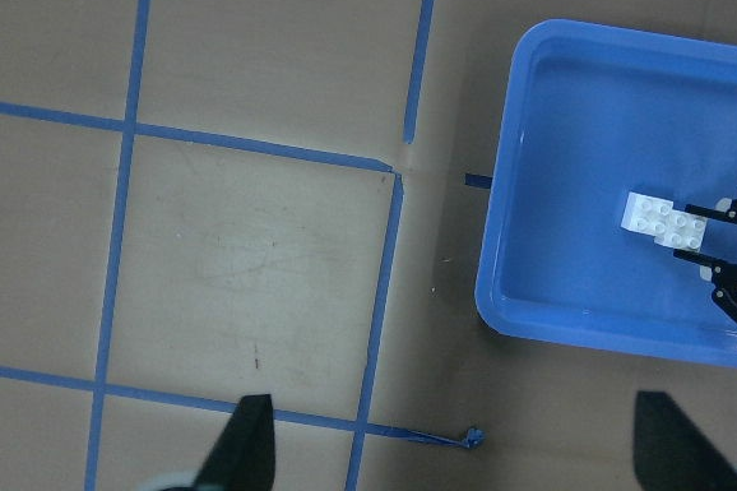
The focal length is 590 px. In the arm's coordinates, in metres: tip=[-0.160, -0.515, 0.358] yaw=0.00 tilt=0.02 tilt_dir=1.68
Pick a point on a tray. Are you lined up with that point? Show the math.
Tray: pixel (510, 300)
Going straight down, the gripper lands at: (426, 215)
Offset right in the picture: about 0.073 m
Offset up in the picture: about -0.076 m
Picture right, in the arm's axes = (cos(yaw), sin(yaw)) = (cos(0.00), sin(0.00)) = (1.000, 0.000)
Picture up, in the arm's axes = (-sin(yaw), cos(yaw)) = (0.000, 1.000)
Move = offset right * picture right + offset up * picture up = 0.073 * (1.000, 0.000) + (-0.076) * (0.000, 1.000) = (0.073, -0.076) m
Goal = tip + move = (-0.160, -0.515) + (0.073, -0.076) = (-0.087, -0.591) m
Distance to move = sqrt(0.073^2 + (-0.076)^2) = 0.105 m
Lined up (within 0.02 m)? 0.105 >= 0.02, so no
